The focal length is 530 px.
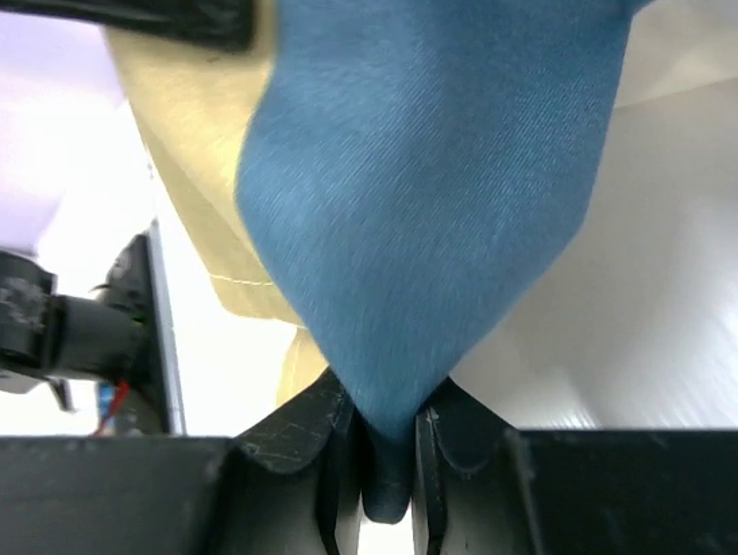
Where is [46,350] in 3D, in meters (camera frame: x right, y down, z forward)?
(-0.224, 0.051, 0.373)

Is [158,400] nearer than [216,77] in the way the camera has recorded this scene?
No

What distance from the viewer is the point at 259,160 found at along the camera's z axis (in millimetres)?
98

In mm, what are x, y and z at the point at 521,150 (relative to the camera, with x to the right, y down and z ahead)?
(28, -23, 96)

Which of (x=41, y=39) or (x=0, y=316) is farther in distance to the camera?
(x=41, y=39)

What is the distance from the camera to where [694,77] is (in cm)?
18.4

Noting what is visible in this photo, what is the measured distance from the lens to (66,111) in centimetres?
58.2

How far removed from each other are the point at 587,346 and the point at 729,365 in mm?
44

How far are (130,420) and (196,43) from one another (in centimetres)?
38.4

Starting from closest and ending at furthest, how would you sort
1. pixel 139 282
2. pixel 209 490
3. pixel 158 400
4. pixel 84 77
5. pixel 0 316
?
pixel 209 490, pixel 0 316, pixel 158 400, pixel 139 282, pixel 84 77

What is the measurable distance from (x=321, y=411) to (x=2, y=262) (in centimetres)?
35.9

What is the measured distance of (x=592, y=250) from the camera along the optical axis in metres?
0.196

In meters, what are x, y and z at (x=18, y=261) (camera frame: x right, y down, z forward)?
(-0.240, -0.011, 0.368)

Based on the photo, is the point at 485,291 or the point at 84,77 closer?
the point at 485,291

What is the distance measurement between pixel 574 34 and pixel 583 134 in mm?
18

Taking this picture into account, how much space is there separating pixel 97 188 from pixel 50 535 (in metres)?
0.618

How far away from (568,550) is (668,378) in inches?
6.47

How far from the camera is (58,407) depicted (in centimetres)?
51.6

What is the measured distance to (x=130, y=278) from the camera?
45.9 centimetres

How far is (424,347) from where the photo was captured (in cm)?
9.6

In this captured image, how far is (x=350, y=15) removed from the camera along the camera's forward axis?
0.093 metres

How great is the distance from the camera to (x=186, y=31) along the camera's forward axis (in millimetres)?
93

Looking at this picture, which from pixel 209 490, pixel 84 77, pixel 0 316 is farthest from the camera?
pixel 84 77
